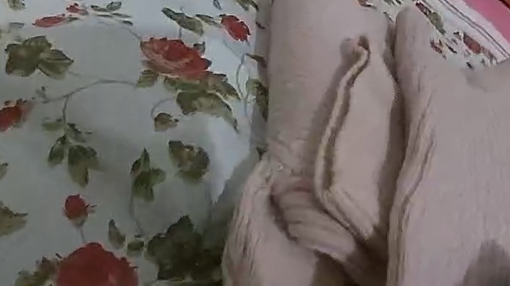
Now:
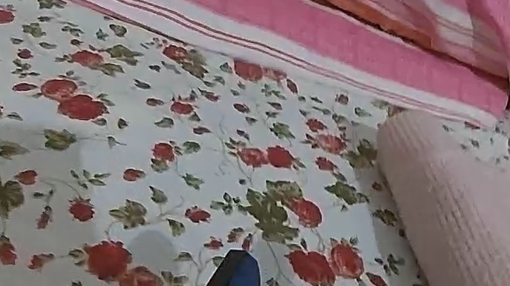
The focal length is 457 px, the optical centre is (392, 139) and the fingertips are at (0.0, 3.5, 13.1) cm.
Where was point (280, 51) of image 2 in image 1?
[494, 39]
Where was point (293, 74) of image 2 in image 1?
[500, 60]
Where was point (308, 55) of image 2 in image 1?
out of view
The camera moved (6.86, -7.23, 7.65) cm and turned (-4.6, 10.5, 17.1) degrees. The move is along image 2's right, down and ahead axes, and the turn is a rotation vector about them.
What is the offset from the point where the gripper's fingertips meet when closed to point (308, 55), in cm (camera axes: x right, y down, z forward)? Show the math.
In image 1: out of view, so can't triangulate
Depth ≈ 35.2 cm
Right of the camera ≈ -6.6 cm
Down from the camera ≈ -6.7 cm
Offset = (right, down, depth) - fingertips = (-6.6, -6.7, 35.2) - (0.0, 3.5, 13.1) = (-6.6, -10.2, 22.1) cm
Is that point where the fingertips would close? no
